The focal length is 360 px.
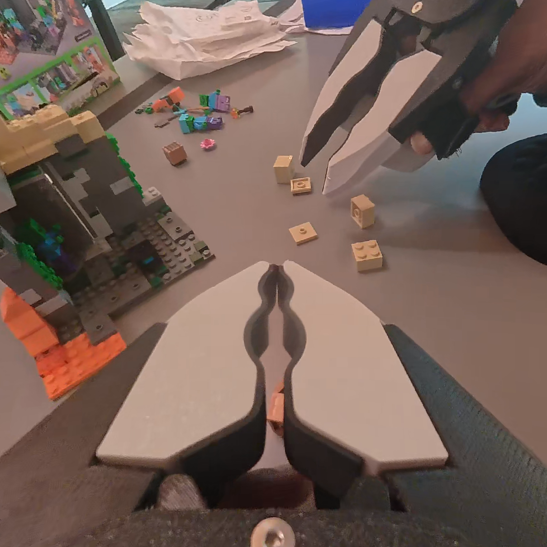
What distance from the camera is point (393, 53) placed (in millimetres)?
229

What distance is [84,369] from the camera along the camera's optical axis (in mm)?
212

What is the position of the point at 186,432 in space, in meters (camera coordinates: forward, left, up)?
(0.066, 0.016, -0.030)

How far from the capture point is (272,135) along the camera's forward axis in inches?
14.66

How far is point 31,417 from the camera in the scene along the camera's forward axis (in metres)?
0.201

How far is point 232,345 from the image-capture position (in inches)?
3.40

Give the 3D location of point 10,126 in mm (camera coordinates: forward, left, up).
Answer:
(229, 159, 88)

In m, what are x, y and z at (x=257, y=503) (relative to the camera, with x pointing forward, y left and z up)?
(0.152, 0.007, -0.100)

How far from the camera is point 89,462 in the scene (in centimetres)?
6.1

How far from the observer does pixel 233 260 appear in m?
0.258

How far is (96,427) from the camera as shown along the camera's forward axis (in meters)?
0.067

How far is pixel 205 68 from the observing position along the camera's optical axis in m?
0.496
